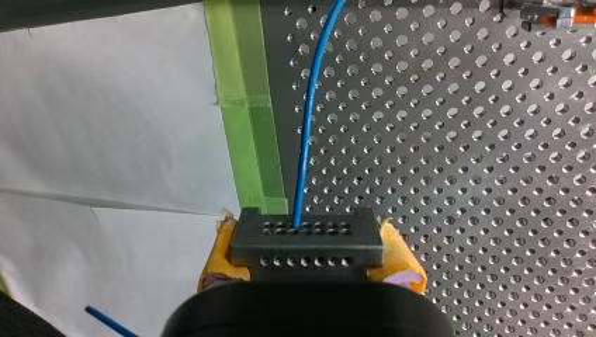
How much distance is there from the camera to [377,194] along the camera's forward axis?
39.3 cm

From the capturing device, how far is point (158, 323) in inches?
21.89

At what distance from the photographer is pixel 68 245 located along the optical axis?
0.527m

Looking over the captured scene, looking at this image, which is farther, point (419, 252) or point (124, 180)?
point (124, 180)

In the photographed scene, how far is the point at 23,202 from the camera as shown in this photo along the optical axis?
51.6 centimetres

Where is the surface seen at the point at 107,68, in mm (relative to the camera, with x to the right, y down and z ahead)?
(-184, -108, 408)

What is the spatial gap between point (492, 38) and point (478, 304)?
0.251m

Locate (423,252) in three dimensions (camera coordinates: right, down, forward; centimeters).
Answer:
(11.9, 6.9, 40.6)

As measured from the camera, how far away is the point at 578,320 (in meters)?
0.399

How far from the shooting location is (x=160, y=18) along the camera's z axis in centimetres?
37.5

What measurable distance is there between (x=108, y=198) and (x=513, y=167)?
418mm

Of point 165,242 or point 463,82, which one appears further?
point 165,242

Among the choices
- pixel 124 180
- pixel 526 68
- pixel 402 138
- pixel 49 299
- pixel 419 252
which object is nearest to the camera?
pixel 526 68

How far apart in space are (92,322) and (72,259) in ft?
0.368

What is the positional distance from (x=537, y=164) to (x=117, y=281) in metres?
0.486

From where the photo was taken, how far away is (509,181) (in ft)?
1.184

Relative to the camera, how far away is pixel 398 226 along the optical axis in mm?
401
